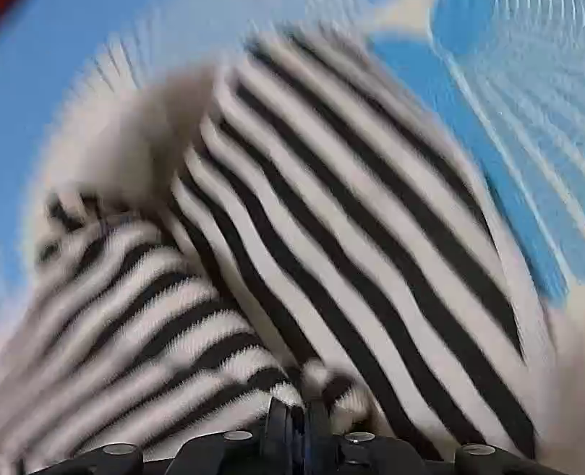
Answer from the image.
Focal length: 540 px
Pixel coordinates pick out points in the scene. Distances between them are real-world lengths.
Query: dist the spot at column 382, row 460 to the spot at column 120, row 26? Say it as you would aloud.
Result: three hundred eighty-five millimetres
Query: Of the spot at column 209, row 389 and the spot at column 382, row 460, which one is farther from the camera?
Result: the spot at column 209, row 389
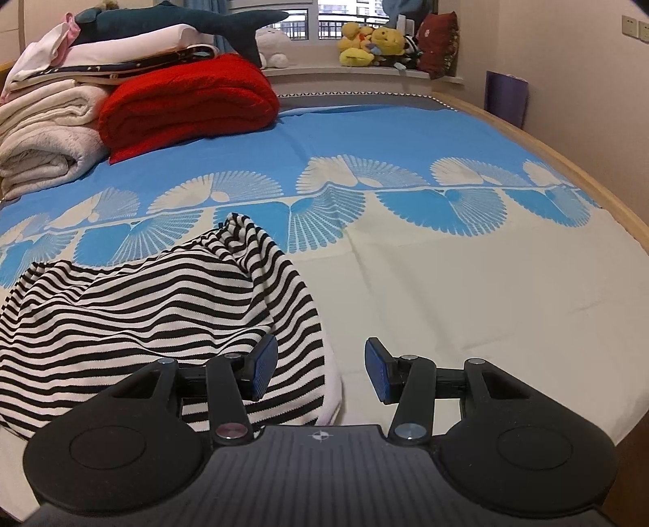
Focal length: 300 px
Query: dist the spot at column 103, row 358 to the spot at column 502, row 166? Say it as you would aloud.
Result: eight hundred sixty-eight millimetres
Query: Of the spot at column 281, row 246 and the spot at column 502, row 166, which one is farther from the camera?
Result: the spot at column 502, row 166
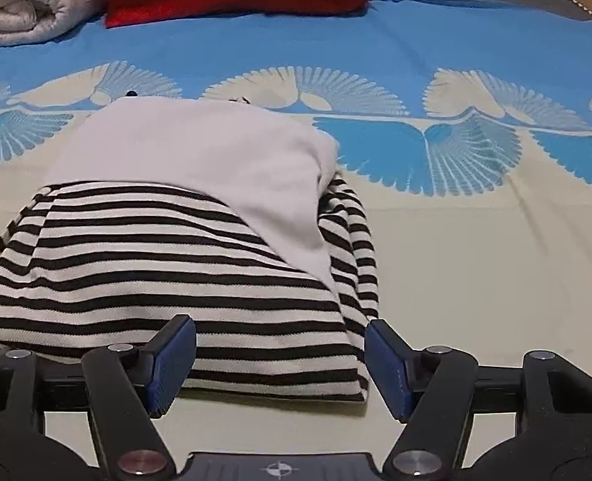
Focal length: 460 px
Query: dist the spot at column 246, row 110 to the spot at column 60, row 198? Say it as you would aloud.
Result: one hundred eighty-three millimetres
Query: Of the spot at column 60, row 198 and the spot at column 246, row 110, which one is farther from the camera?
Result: the spot at column 246, row 110
